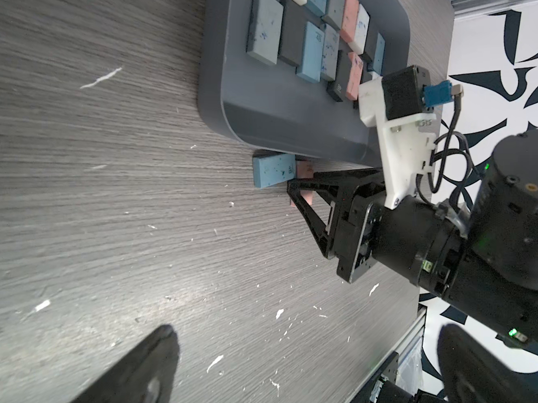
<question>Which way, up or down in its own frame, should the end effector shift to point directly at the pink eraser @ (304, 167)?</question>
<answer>down</answer>
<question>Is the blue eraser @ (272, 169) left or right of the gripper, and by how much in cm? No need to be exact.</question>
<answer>left by 3cm</answer>
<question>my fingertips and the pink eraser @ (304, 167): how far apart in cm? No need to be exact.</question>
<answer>20cm</answer>
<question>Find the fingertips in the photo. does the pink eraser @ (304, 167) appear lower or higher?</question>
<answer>higher</answer>
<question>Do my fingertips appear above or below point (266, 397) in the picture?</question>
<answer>above</answer>
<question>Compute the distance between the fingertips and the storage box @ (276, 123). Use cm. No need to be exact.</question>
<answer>19cm</answer>
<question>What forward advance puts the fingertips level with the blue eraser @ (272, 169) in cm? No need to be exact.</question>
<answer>16cm</answer>
